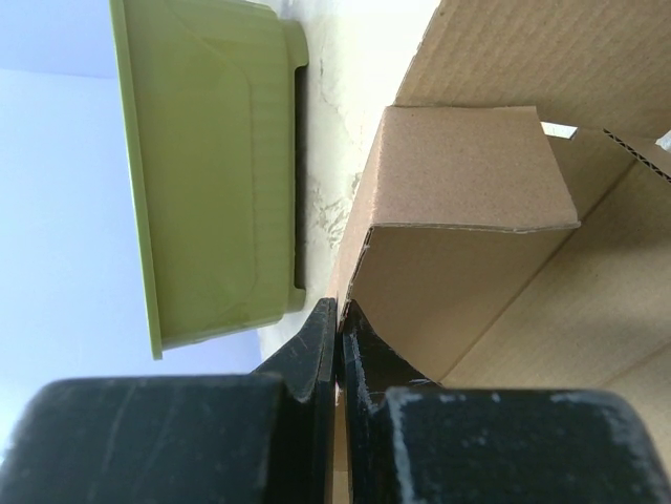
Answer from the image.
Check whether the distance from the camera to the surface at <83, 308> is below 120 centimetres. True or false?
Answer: True.
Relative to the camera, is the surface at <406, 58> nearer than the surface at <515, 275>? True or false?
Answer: False.
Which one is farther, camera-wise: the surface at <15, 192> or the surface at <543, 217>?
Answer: The surface at <15, 192>.
